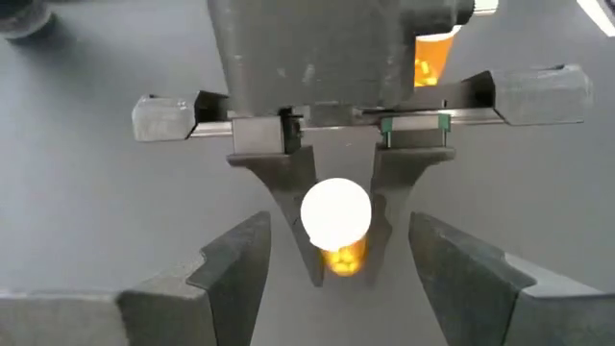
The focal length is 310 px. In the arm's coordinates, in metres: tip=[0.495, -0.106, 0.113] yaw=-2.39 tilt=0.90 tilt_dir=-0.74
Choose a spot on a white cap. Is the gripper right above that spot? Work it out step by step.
White cap: pixel (336, 206)
Going straight down, the gripper lands at: (339, 234)
Error right in the picture: about 0.000 m
Error up in the picture: about 0.010 m
Picture right, in the arm's axes = (cos(yaw), sin(yaw)) = (cos(-2.39), sin(-2.39)) = (-0.731, -0.683)
Picture up, in the arm's axes = (-sin(yaw), cos(yaw)) = (0.683, -0.731)
Move = error right * picture right + error up * picture up = 0.000 * (-0.731, -0.683) + 0.010 * (0.683, -0.731) = (0.007, -0.007) m
Goal = tip + move = (0.495, -0.106) + (0.007, -0.007) = (0.502, -0.113) m
Distance to move = sqrt(0.007^2 + (-0.007)^2) = 0.010 m
Lined up (within 0.02 m)? 0.010 < 0.02, so yes
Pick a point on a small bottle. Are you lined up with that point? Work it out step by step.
Small bottle: pixel (434, 44)
Going straight down, the gripper lands at: (339, 234)
Error right in the picture: about 0.077 m
Error up in the picture: about 0.160 m
Picture right, in the arm's axes = (cos(yaw), sin(yaw)) = (cos(-2.39), sin(-2.39)) = (-0.731, -0.683)
Picture up, in the arm's axes = (-sin(yaw), cos(yaw)) = (0.683, -0.731)
Move = error right * picture right + error up * picture up = 0.077 * (-0.731, -0.683) + 0.160 * (0.683, -0.731) = (0.053, -0.170) m
Goal = tip + move = (0.495, -0.106) + (0.053, -0.170) = (0.548, -0.276) m
Distance to move = sqrt(0.053^2 + (-0.170)^2) = 0.178 m
Lined up (within 0.02 m)? 0.178 >= 0.02, so no
